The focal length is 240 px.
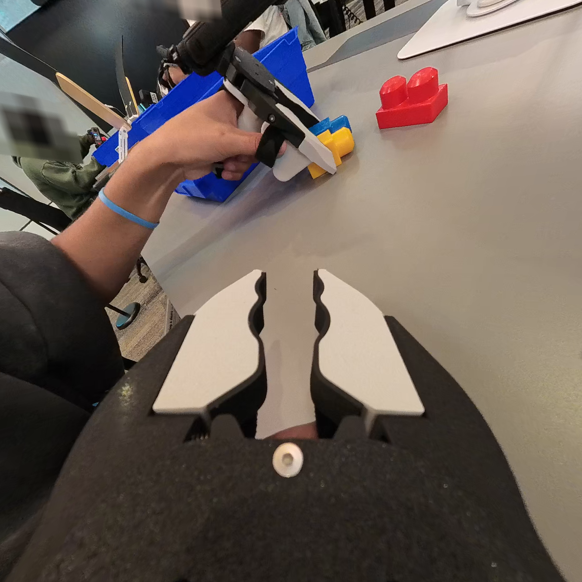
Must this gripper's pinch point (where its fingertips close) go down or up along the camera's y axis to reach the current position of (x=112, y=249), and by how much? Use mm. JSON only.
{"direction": "up", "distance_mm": 40}

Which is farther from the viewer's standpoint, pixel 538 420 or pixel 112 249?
pixel 112 249

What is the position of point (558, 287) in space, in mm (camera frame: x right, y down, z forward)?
(137, -2, 125)

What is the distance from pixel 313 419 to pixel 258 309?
91 millimetres

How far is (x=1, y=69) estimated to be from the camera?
113.78 inches

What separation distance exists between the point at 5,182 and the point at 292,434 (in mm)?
4793

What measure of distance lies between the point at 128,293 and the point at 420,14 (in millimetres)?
2593

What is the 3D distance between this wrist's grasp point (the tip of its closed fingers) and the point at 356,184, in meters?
0.169

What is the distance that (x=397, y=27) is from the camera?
1.503ft

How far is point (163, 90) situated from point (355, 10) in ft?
11.656

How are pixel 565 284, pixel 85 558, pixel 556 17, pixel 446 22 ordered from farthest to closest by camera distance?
pixel 446 22, pixel 556 17, pixel 565 284, pixel 85 558

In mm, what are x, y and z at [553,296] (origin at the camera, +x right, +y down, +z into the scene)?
(133, 3, 124)

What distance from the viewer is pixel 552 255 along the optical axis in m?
0.134

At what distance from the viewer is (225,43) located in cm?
21.8

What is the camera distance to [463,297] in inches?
5.71

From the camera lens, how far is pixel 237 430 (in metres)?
0.057

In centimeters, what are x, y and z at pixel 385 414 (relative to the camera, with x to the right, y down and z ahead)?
(2.4, 3.1, 6.2)

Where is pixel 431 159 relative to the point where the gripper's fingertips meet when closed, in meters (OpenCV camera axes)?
(0.129, -0.110, 0.079)

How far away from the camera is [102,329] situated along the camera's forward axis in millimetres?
310

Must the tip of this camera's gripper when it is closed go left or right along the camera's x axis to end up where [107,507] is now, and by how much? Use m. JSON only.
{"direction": "left", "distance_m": 0.031}

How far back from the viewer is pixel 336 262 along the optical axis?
21.1cm

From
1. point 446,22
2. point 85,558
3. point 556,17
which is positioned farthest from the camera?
point 446,22

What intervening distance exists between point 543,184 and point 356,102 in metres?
0.308

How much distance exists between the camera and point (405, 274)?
172mm

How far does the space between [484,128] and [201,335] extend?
0.282 meters

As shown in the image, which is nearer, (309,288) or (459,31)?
(309,288)

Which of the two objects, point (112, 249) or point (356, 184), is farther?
point (112, 249)
